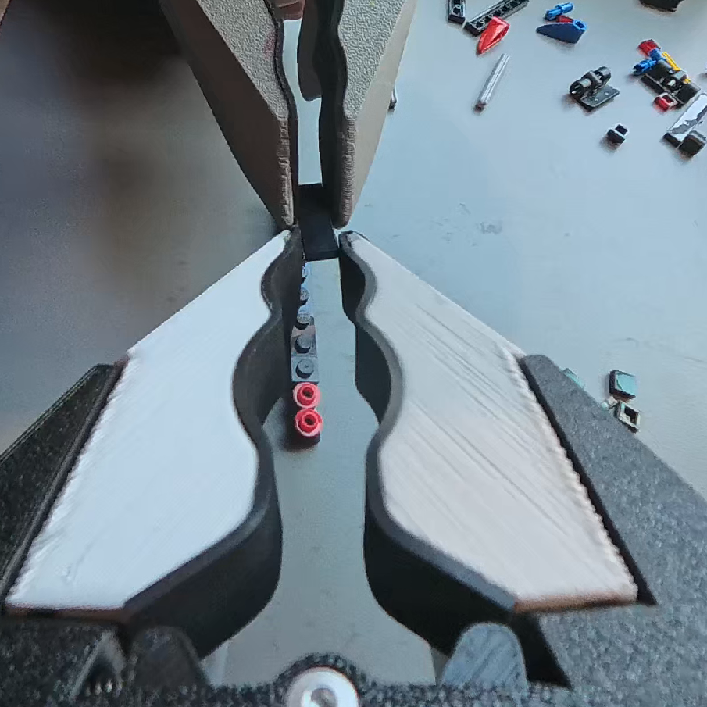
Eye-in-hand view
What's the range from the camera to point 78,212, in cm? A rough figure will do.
19 cm

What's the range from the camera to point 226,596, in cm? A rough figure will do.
7 cm

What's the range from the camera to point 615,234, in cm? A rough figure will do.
25 cm

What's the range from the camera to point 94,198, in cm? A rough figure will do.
19 cm

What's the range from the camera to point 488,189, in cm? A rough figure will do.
24 cm

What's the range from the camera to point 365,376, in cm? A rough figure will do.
11 cm

